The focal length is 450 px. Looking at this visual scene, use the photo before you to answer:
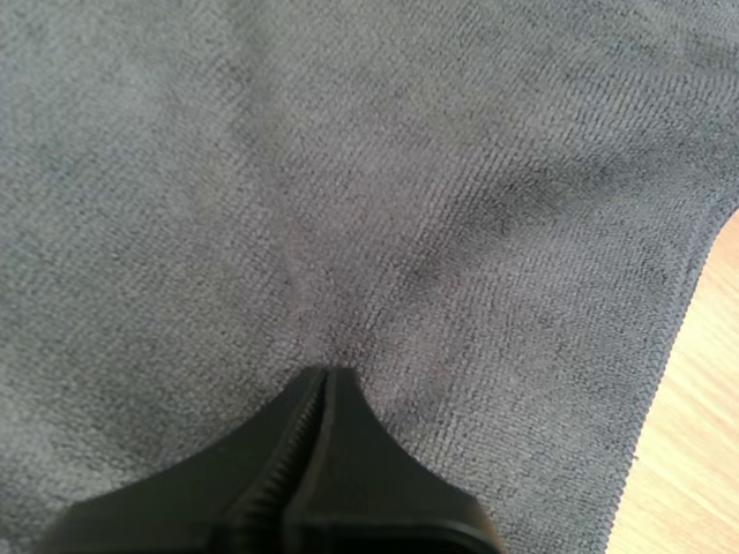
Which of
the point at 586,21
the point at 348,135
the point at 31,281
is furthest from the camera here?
the point at 586,21

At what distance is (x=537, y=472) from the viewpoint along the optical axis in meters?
0.14

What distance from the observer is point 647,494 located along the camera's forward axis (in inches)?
5.84

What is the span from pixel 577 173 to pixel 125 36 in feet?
0.47

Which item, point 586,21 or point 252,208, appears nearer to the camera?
point 252,208

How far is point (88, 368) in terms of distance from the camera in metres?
0.11

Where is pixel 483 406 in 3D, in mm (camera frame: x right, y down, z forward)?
(32, 40, 134)

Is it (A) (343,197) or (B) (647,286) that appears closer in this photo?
(A) (343,197)

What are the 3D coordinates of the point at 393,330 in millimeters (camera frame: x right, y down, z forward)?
(5, 17, 132)

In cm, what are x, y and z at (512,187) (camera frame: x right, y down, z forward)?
(4.4, -2.8, 14.5)

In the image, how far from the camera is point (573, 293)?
0.15m

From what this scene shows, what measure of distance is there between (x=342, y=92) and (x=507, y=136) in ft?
0.18

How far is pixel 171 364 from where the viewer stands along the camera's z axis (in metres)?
0.12

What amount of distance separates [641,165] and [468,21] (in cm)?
8.0

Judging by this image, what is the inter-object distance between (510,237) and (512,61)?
61 mm

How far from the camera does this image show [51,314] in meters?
0.11

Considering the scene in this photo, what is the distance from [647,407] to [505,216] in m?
0.08

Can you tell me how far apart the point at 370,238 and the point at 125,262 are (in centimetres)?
6.6

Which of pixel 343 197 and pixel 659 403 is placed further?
pixel 659 403

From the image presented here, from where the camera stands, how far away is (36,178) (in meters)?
0.11

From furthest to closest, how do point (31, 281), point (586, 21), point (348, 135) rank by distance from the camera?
point (586, 21)
point (348, 135)
point (31, 281)

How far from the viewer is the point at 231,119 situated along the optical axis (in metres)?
0.13

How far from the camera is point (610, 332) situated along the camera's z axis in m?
0.15
